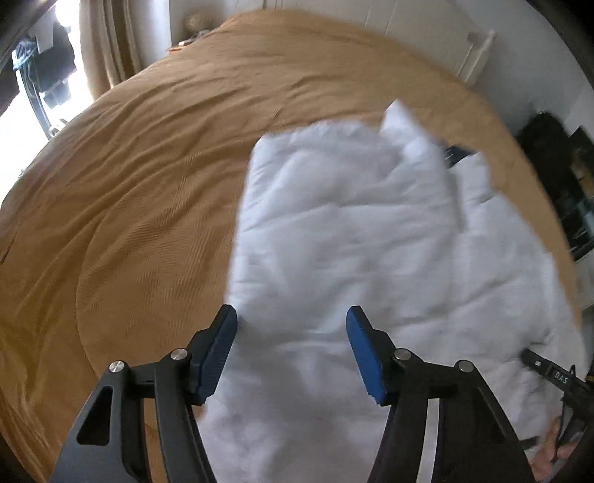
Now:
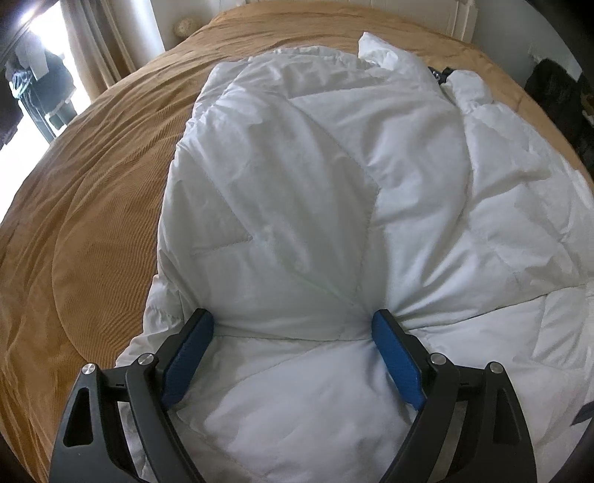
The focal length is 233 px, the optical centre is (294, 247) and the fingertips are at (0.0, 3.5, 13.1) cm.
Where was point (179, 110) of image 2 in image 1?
[211, 166]
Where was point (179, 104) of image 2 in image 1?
[208, 155]
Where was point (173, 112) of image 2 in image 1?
[203, 166]
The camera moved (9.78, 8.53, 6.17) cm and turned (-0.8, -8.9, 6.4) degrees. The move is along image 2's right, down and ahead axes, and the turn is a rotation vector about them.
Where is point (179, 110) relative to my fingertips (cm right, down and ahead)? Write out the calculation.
Match in image 1: (211, 166)
Lens distortion: too large to triangulate
Estimated depth ≈ 20.5 cm
Right of the camera ≈ -13.0 cm
Down from the camera ≈ -15.4 cm
Offset = (right, down, depth) - fingertips = (-13.0, -15.4, 20.5) - (0.0, 3.5, 13.1) = (-13.0, -18.9, 7.4) cm
If I closed now, would that point be between the fingertips? no
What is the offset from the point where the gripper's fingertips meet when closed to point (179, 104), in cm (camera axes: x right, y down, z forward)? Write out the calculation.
Match in image 1: (208, 155)
Lens distortion: too large to triangulate
Estimated depth ≈ 21.2 cm
Right of the camera ≈ -13.8 cm
Down from the camera ≈ -17.0 cm
Offset = (right, down, depth) - fingertips = (-13.8, -17.0, 21.2) - (0.0, 3.5, 13.1) = (-13.8, -20.5, 8.1) cm
If I closed now, would that point be between the fingertips? no
